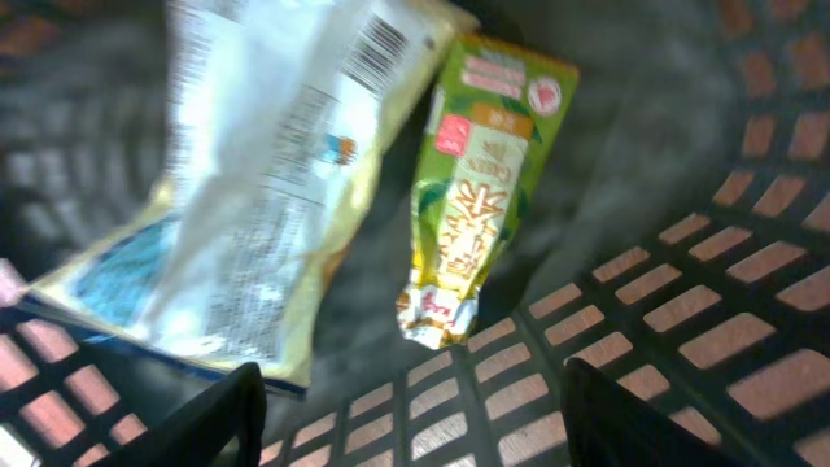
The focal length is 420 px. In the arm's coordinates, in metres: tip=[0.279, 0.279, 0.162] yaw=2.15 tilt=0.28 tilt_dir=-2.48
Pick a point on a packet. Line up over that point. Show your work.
Packet: at (506, 90)
Where the gripper would land: (421, 270)
Gap right in the image ≈ 0.035 m
Gap up in the image ≈ 0.079 m
Image right, in the arm's axes = (cos(yaw), sin(yaw)) = (cos(2.15), sin(2.15)) = (-0.547, 0.837)
Image up, in the arm's axes = (-sin(yaw), cos(yaw)) = (-0.837, -0.547)
Move = gap right * image right + gap up * image up = 0.035 * (-0.547, 0.837) + 0.079 * (-0.837, -0.547) = (-0.085, -0.014) m
Goal = tip + move = (0.279, 0.279) + (-0.085, -0.014) = (0.194, 0.265) m
Distance to move = sqrt((-0.085)^2 + (-0.014)^2) = 0.086 m
Lined up already (within 0.02 m)? 0.086 >= 0.02, so no
